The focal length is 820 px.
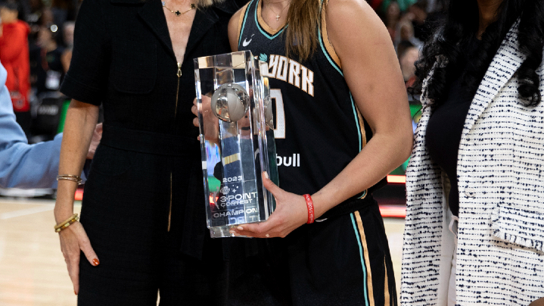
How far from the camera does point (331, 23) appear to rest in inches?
71.2

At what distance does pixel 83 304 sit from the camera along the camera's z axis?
2.09m

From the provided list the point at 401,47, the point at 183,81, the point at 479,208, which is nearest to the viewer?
the point at 479,208

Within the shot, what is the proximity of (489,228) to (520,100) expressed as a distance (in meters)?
0.26

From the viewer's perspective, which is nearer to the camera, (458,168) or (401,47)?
(458,168)

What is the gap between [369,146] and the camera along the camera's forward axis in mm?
1803

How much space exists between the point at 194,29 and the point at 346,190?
0.63 metres

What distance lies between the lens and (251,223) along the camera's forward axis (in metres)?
1.75

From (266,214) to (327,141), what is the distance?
0.72 feet

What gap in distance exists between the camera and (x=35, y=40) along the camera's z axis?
388 inches

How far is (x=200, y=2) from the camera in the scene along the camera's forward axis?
2.16 meters

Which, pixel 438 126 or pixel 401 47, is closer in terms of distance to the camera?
pixel 438 126

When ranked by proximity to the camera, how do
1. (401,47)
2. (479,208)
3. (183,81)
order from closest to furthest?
(479,208)
(183,81)
(401,47)

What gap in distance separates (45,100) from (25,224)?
6.33ft

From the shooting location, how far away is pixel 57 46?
9.49 m

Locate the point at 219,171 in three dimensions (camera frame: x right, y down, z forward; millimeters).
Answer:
(-117, 41, 1811)

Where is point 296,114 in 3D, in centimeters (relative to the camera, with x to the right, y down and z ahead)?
(5, -9, 184)

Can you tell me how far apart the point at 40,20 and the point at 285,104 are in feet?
29.6

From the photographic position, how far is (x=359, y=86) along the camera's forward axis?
1.80 metres

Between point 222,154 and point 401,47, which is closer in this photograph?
point 222,154

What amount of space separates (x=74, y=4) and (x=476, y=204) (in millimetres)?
9929

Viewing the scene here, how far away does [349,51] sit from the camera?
179 centimetres

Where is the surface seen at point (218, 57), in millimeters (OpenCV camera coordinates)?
(-117, -208, 1775)
